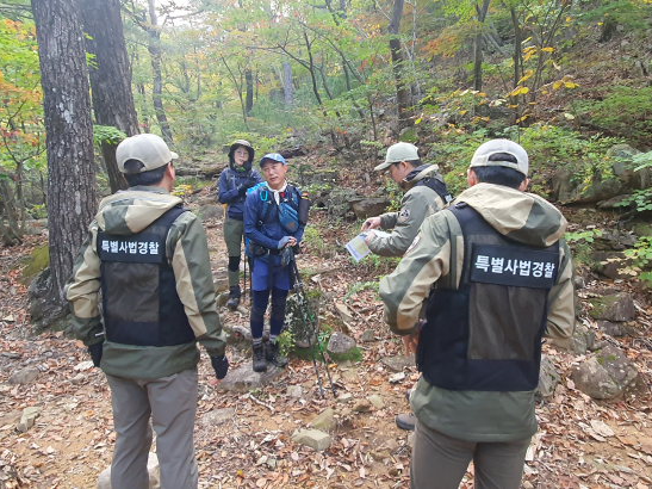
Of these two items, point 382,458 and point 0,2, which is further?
point 0,2

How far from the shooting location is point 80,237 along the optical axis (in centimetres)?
558

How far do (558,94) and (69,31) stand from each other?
420 inches

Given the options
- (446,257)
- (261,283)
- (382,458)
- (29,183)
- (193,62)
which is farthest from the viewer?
(193,62)

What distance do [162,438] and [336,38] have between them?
38.0 feet

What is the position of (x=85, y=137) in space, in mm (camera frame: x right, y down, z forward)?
(-3357, -1500, 5462)

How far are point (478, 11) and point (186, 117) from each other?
12220 millimetres

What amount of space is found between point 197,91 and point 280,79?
8.33m

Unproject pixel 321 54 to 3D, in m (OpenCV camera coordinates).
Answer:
(-0.13, -6.95, 13.55)

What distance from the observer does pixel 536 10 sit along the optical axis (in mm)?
6898

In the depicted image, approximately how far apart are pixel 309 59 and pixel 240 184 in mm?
10135

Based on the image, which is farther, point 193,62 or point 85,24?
point 193,62

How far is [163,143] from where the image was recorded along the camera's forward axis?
2.49m

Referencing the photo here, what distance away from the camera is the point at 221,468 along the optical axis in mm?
3215

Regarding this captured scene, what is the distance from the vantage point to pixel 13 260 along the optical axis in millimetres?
8376

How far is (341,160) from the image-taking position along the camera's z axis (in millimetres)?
11689

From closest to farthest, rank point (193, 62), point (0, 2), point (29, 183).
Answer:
1. point (0, 2)
2. point (29, 183)
3. point (193, 62)

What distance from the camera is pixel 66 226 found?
218 inches

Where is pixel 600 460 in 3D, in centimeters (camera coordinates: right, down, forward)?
(244, 192, 310)

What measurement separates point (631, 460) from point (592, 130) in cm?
720

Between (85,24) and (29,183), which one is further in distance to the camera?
(29,183)

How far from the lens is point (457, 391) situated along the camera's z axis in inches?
69.7

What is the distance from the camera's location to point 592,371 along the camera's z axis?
13.0 feet
